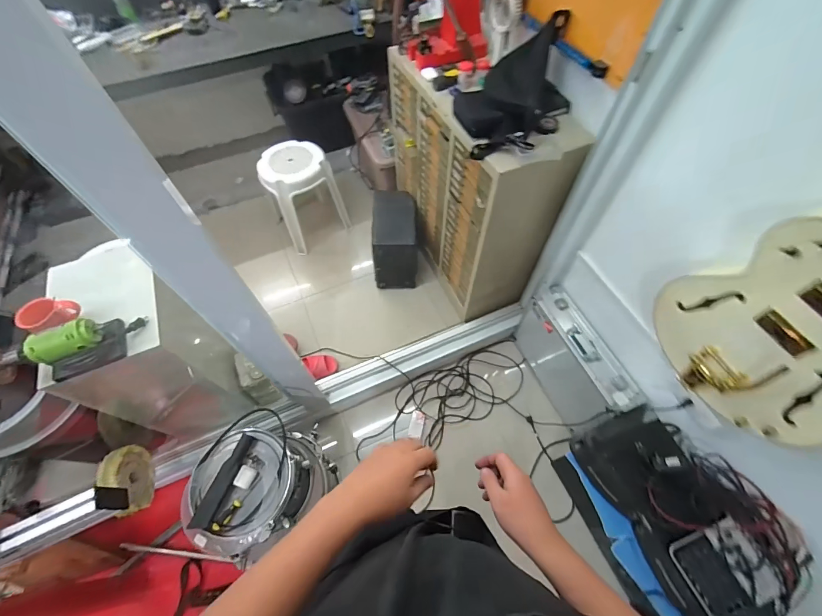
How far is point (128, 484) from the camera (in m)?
1.034
